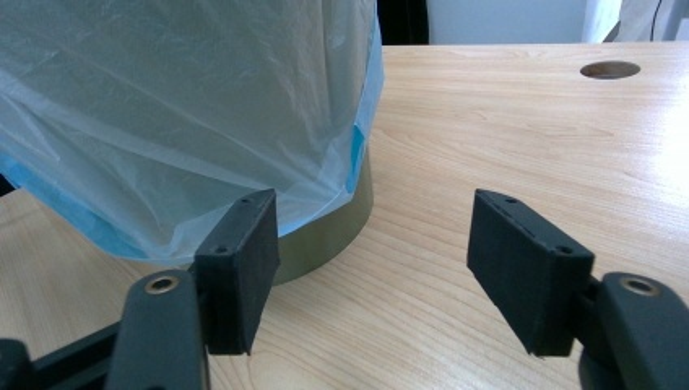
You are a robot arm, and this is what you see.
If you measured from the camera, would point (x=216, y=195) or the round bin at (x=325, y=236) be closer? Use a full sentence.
In the depth comparison of point (x=216, y=195) and the round bin at (x=325, y=236), the closer one is point (x=216, y=195).

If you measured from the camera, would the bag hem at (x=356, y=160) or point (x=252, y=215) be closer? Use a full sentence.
In the depth comparison of the bag hem at (x=356, y=160) and point (x=252, y=215), the closer one is point (x=252, y=215).

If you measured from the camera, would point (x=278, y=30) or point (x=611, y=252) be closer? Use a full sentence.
In the depth comparison of point (x=278, y=30) and point (x=611, y=252), the closer one is point (x=278, y=30).

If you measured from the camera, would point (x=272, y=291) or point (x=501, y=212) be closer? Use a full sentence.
In the depth comparison of point (x=272, y=291) and point (x=501, y=212), the closer one is point (x=501, y=212).

